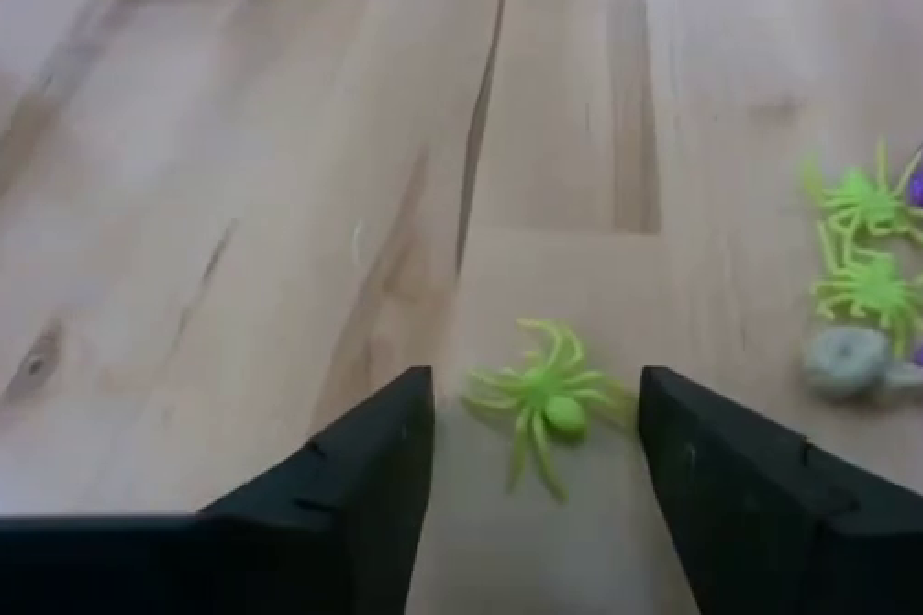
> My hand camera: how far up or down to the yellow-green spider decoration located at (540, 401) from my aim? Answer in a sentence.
Jog 2 mm down.
